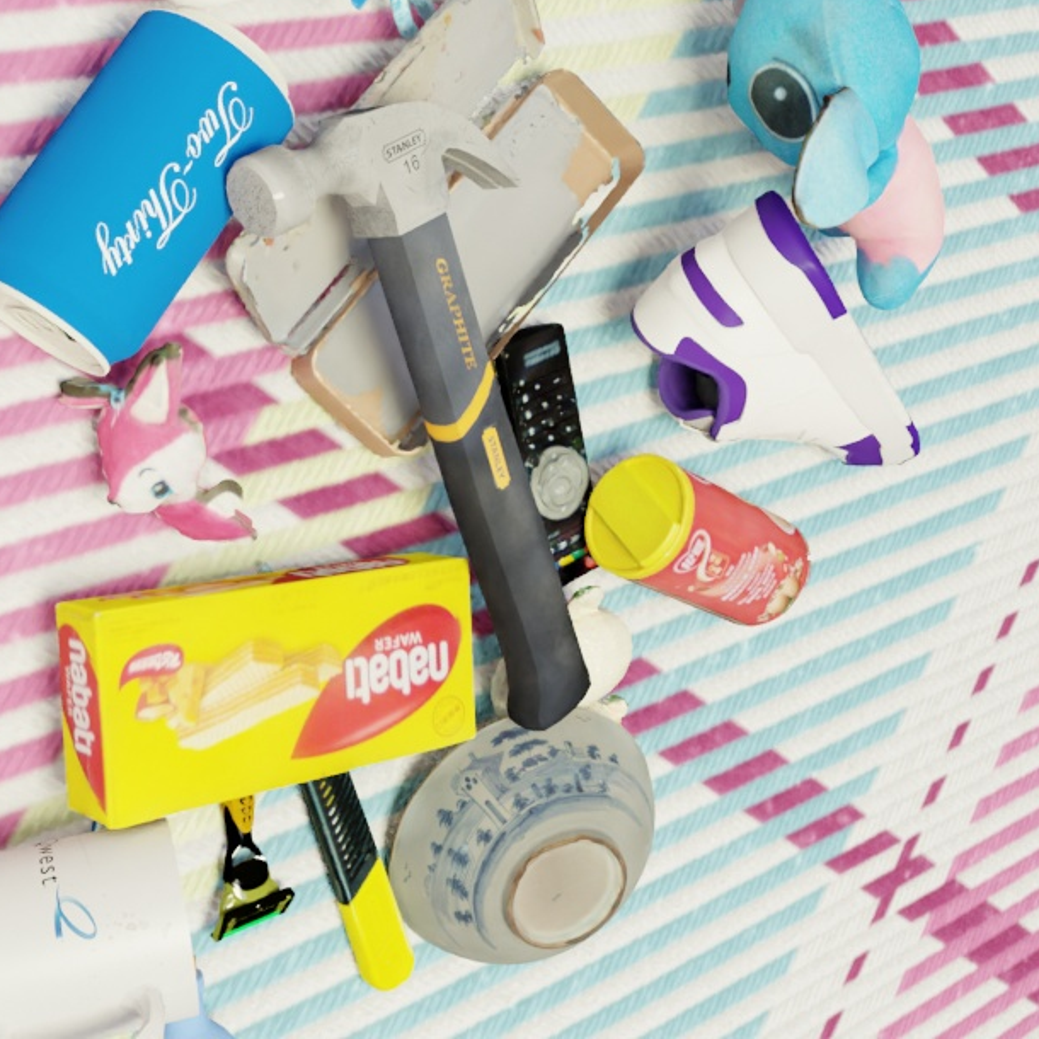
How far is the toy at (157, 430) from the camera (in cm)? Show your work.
Edge pixels: (152, 348), (235, 540)
Real size ≈ 9.1 cm
Size in the image = √((235 − 152)² + (540 − 348)²) = 209 px
Focal length ≈ 1560 px
Depth = focal length × real size / size in the image = 1560 × 9.1 / 209 = 67.9 cm
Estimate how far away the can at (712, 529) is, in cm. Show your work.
Edge pixels: (591, 492), (799, 595)
Real size ≈ 12.6 cm
Size in the image = √((799 − 591)² + (595 − 492)²) = 232 px
Depth = focal length × real size / size in the image = 1560 × 12.6 / 232 = 84.7 cm
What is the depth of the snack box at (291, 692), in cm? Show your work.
Edge pixels: (61, 718), (471, 662)
Real size ≈ 18.9 cm
Size in the image = √((471 − 61)² + (718 − 662)²) = 414 px
Depth = focal length × real size / size in the image = 1560 × 18.9 / 414 = 71.2 cm
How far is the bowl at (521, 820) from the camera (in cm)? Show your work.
Edge pixels: (392, 835), (653, 835)
Real size ≈ 13.3 cm
Size in the image = 653 − 392 = 261 px
Depth = focal length × real size / size in the image = 1560 × 13.3 / 261 = 79.5 cm
